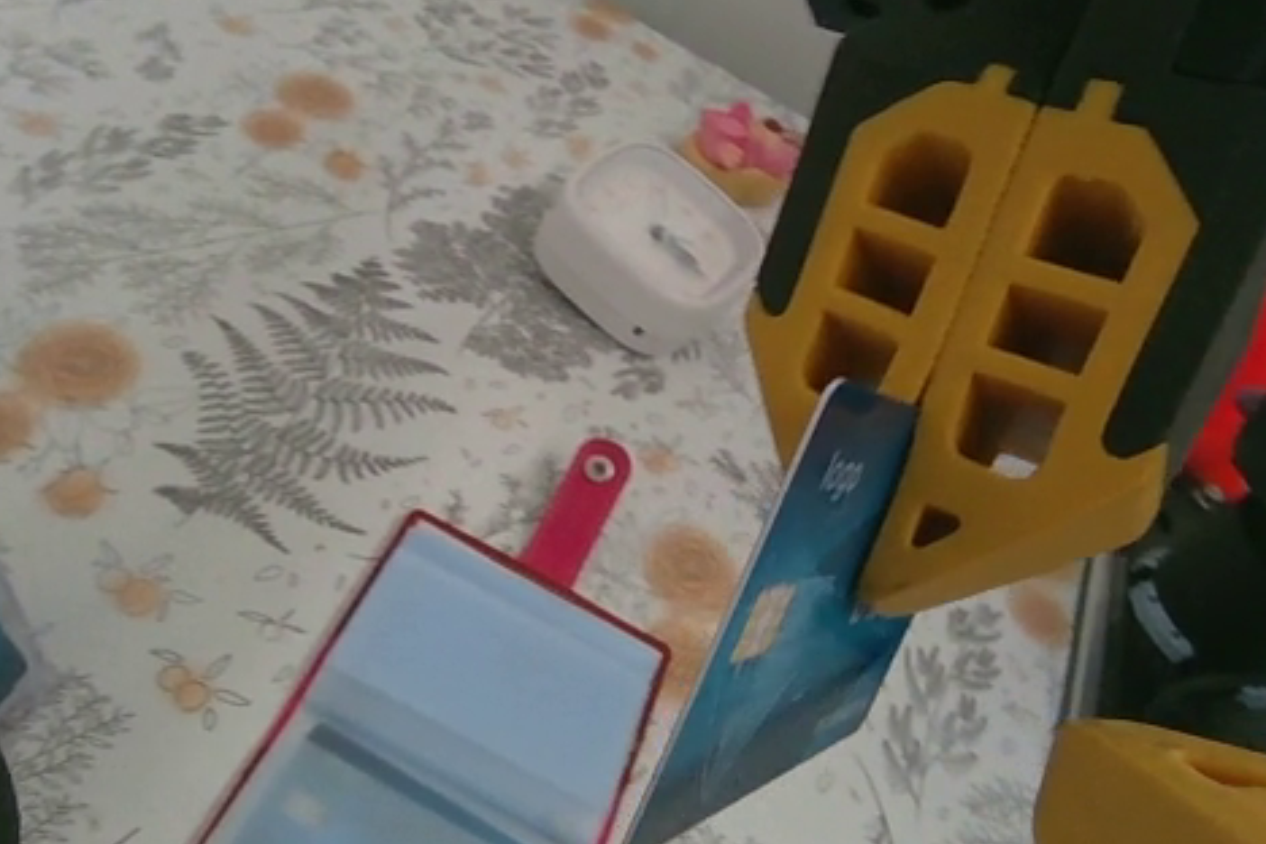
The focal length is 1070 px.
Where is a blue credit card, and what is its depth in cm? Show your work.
Pixel: (796, 666)
Opposite edges: (737, 798), (912, 406)
Span in pixels = √((912 - 737)² + (798 - 406)²) = 429 px
Real span ≈ 5.3 cm
Depth = focal length × real span / span in pixels = 1070 × 5.3 / 429 = 13.2 cm
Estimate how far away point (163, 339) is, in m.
0.402
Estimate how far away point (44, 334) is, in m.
0.388
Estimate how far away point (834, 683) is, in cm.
14.2
